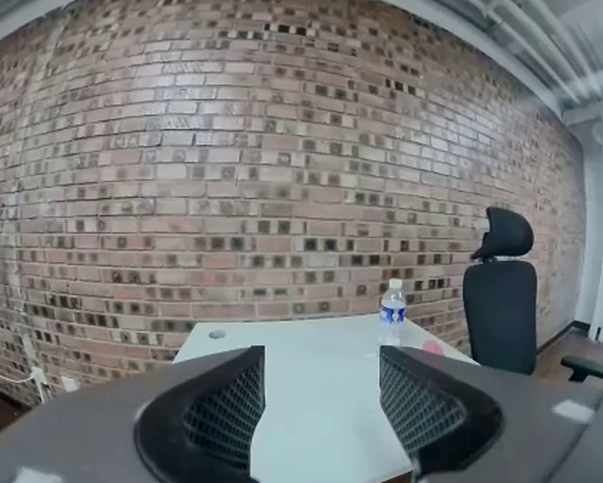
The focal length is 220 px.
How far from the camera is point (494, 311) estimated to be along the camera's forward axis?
473 mm

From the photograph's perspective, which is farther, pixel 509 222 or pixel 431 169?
pixel 431 169

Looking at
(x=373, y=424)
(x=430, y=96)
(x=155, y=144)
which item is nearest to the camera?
(x=373, y=424)

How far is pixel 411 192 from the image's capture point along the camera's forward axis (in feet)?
2.68

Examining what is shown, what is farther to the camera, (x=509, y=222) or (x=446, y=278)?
(x=446, y=278)

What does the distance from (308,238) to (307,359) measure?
1.302 ft

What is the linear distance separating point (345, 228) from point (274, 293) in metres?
0.35

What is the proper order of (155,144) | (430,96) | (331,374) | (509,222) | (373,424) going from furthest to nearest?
1. (430,96)
2. (155,144)
3. (509,222)
4. (331,374)
5. (373,424)

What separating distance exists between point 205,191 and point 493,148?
1444 mm

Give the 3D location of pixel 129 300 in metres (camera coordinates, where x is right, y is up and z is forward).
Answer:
(-0.620, -0.205, 0.659)

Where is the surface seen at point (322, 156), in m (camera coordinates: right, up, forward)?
(0.074, 0.305, 0.746)

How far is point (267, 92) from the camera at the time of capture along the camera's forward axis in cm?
69.5

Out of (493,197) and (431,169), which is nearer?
(431,169)

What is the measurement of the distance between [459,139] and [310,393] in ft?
3.94

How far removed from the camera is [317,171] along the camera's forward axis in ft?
2.45

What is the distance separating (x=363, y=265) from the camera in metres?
0.80

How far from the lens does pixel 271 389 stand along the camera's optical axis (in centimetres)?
40.1

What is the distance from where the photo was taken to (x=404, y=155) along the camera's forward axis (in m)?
0.80

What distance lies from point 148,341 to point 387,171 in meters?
1.12

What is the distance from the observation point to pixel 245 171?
2.317 ft

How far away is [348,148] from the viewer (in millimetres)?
760

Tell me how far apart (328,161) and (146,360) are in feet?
3.34

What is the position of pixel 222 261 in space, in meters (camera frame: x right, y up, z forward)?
(-0.267, -0.067, 0.713)
